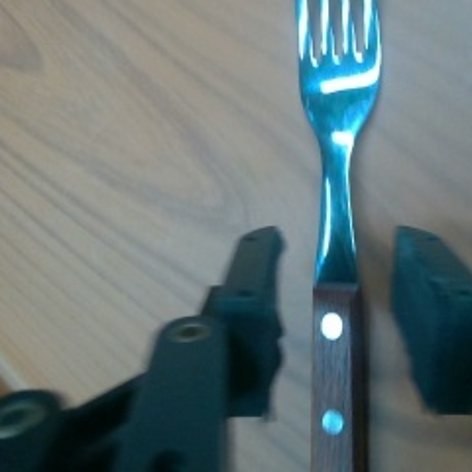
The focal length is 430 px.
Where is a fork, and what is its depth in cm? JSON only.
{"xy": [339, 63], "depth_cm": 12.2}
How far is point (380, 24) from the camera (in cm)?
12.2
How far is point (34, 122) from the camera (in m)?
0.16
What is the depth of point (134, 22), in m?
0.15
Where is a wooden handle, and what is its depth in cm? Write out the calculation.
Position in the image: (339, 398)
Endpoints: (313, 377), (364, 377)
Span in the image = 364 - 313 = 51 px
True span ≈ 1.2 cm
Depth = focal length × true span / span in the image = 430 × 1.2 / 51 = 10.1 cm
